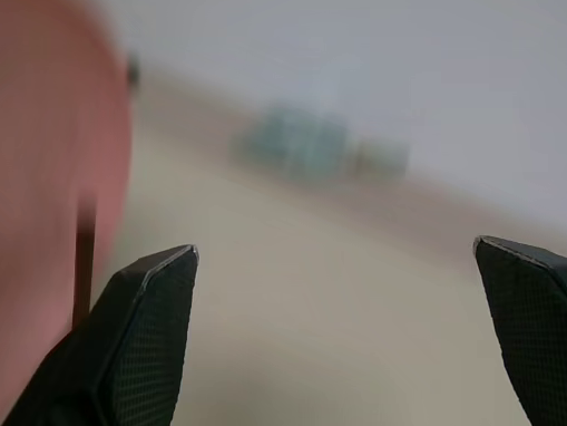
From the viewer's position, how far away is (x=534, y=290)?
7.5 centimetres

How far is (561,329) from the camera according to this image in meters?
0.067

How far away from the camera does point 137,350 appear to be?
6.5 cm

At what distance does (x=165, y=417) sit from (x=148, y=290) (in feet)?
0.083

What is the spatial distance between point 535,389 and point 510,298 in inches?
0.67

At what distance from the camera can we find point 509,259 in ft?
0.277

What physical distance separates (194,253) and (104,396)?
4.8 cm

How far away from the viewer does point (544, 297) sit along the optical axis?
72mm

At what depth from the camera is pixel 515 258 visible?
82 millimetres

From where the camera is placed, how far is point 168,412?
8.0 cm

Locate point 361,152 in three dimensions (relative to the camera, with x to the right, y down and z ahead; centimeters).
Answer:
(9.9, -7.7, 56.0)

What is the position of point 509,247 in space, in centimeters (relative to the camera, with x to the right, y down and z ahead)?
(4.5, 0.7, 8.7)

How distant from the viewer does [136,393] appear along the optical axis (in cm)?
6.5

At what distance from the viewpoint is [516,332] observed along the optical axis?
0.269 ft

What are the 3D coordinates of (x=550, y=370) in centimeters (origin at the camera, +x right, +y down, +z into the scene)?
(4.5, 2.6, 7.1)
